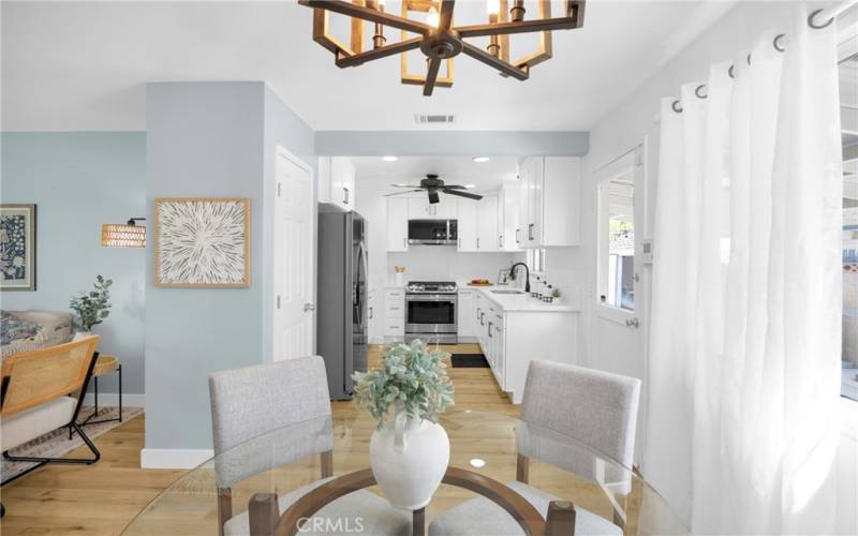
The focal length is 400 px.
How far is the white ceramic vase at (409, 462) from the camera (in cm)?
103.5
